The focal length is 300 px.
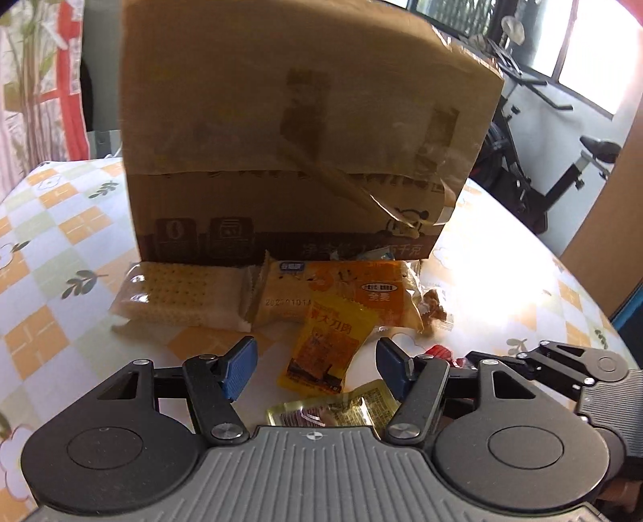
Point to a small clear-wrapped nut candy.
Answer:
(432,305)

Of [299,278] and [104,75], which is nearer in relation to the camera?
[299,278]

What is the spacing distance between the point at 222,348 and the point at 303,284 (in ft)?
0.238

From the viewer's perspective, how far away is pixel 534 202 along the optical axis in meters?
1.144

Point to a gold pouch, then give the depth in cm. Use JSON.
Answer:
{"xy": [334, 412], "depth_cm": 17.8}

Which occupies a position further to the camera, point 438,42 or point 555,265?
point 555,265

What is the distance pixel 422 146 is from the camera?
0.689ft

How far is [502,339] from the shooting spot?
0.252m

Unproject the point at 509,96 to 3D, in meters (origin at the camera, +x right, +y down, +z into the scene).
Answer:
(1.040, -0.946, 1.149)

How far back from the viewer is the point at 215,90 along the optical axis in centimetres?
14.9

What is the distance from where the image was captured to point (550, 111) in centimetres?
110.2

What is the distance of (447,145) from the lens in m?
0.215

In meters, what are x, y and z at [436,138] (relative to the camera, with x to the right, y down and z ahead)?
(0.096, -0.107, 0.208)

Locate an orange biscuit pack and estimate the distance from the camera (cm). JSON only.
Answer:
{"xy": [342, 287], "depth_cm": 20.5}

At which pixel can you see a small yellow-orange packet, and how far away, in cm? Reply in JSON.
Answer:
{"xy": [328, 347], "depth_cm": 18.7}

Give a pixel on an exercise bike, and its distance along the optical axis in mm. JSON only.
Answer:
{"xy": [564, 185], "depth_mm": 991}

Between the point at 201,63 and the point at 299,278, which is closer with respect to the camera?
the point at 201,63

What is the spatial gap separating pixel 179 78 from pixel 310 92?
0.082 m

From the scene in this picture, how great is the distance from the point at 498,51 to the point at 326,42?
165.2 cm

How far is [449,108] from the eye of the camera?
18.9cm

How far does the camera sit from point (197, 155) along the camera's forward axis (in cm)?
17.4

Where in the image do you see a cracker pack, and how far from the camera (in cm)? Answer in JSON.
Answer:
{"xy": [181, 295], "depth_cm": 20.2}

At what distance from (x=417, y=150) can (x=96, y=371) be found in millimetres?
286
